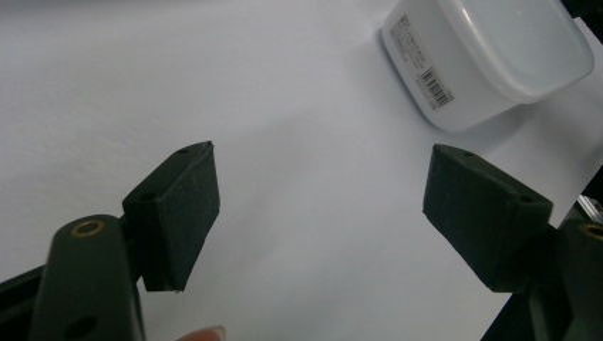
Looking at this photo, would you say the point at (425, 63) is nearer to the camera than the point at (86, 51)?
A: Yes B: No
B
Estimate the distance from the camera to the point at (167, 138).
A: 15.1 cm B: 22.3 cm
A
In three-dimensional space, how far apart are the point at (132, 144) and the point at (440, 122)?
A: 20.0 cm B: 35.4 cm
A
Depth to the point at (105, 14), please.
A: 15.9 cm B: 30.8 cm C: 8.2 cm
A
